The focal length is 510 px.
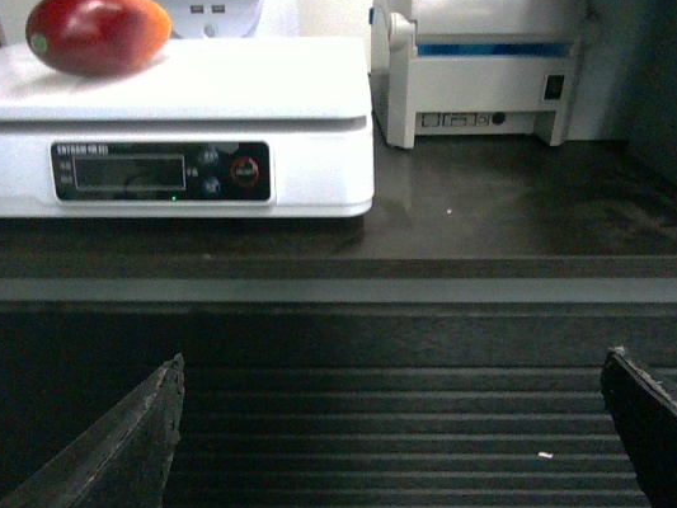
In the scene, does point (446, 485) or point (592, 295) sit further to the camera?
point (446, 485)

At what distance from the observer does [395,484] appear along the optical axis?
1.313ft

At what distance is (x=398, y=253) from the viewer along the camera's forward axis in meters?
0.32

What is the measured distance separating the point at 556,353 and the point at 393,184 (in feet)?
0.58

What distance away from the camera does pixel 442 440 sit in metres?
0.38

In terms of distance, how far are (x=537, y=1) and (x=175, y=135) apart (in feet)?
1.07

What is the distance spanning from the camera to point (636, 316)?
1.091 ft

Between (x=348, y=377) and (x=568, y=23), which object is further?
(x=568, y=23)

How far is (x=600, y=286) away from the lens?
323 millimetres

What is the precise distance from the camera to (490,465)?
0.40 m

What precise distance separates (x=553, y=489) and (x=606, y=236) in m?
0.21

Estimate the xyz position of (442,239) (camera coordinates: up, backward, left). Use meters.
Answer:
(0.009, -0.336, -0.068)

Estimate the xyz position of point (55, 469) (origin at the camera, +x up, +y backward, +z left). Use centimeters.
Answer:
(-3.0, -7.2, 4.0)

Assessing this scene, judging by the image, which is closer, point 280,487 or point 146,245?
point 146,245

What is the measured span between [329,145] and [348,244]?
64 millimetres

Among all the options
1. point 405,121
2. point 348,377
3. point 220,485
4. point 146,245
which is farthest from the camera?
point 405,121

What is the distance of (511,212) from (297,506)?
0.29 metres

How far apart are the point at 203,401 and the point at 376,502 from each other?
164 mm

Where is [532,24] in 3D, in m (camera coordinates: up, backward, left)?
(0.195, -0.435, -0.165)

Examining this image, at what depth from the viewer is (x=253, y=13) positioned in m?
0.59

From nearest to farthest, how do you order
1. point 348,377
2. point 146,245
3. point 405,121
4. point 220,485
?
point 146,245
point 348,377
point 220,485
point 405,121

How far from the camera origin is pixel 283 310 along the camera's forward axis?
1.085 feet

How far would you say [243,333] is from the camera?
33.6cm
